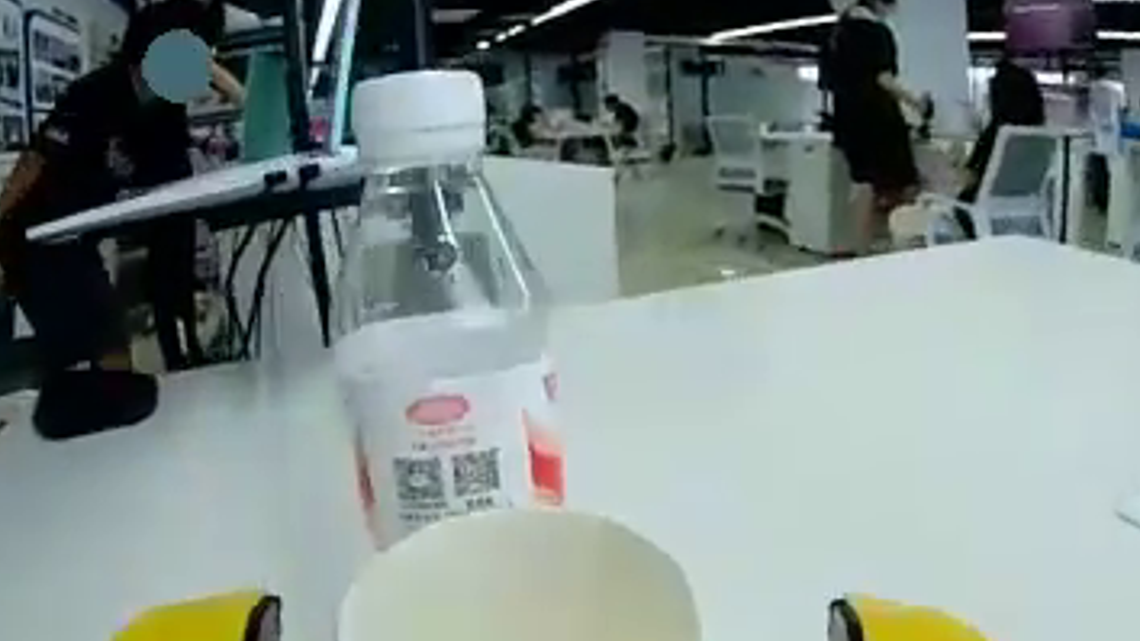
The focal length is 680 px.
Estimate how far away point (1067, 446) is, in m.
0.28
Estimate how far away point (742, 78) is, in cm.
500.5
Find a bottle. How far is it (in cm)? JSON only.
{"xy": [439, 297], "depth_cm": 15.1}
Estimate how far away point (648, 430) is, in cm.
36.0
